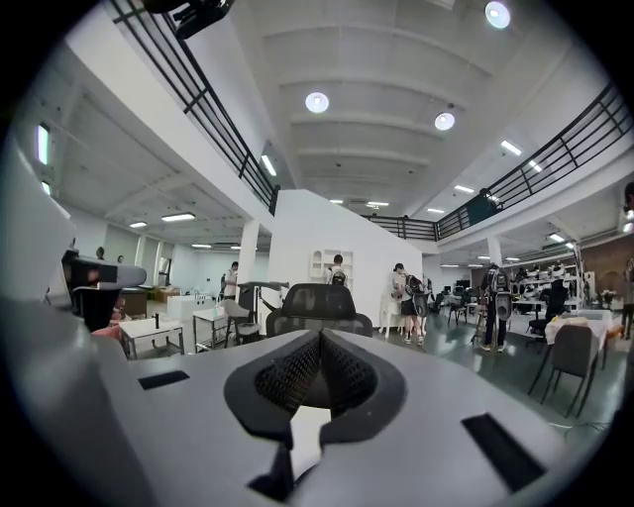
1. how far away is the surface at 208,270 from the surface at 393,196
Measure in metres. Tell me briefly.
It's about 10.22 m.
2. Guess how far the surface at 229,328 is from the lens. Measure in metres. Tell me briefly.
It's roughly 1.68 m from the lens.
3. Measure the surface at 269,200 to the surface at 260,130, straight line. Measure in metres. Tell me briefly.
Estimated: 2.05 m.
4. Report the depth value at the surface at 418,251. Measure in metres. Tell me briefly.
Close to 3.66 m.
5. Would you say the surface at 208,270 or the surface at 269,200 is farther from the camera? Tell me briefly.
That would be the surface at 208,270.
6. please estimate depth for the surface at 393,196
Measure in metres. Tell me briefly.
Somewhere near 7.30 m.
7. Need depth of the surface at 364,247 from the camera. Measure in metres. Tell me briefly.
Depth: 3.67 m.
